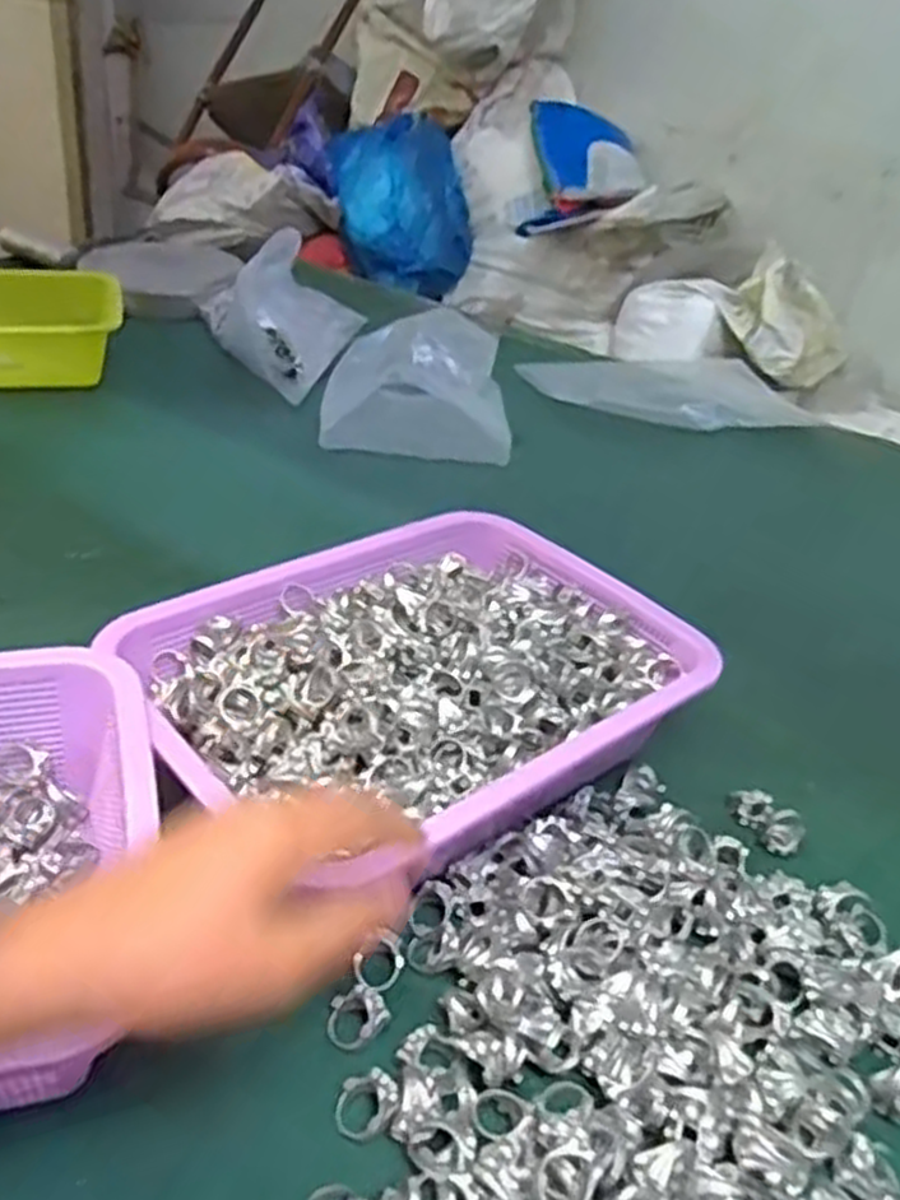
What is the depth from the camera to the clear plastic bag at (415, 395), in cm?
103.5
